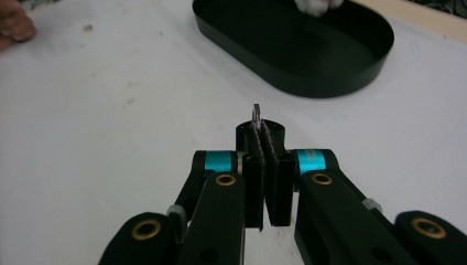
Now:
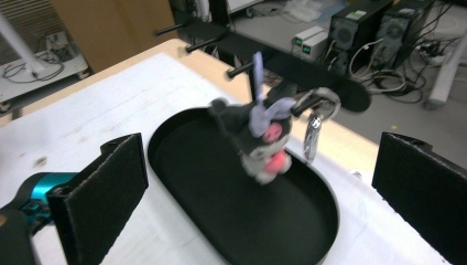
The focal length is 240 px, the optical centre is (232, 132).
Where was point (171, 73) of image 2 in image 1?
out of view
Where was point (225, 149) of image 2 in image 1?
[269, 10]
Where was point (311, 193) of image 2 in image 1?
[360, 36]
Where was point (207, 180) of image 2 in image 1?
[252, 32]
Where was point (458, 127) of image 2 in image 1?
out of view
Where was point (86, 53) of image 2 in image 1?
out of view
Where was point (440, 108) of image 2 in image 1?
out of view
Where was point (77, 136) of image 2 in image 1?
[119, 9]
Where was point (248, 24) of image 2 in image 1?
out of view
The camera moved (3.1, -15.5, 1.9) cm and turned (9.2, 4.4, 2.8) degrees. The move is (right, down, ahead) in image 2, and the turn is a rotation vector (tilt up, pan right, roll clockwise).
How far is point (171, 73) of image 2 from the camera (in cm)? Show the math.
Match in image 1: out of view, so can't triangulate
Depth by eye ~ 55.6 cm
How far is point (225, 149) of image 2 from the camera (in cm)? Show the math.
Match in image 1: (269, 10)
Lens distortion: small
With the camera's turn undone = (269, 10) rotated by (-9.2, -4.4, -2.8) degrees = (244, 55)
Shift in y = 55 - 149 = -94 px
Pixels from centre = 55 - 132 = -77 px
Depth = (focal length * move down - pixels from centre * move ahead) / shift = (240 * (-15.5) - (-77) * 1.9) / (-94) = (-3720 - (-146.3)) / (-94) = -3573.7 / (-94) = 38.0 cm
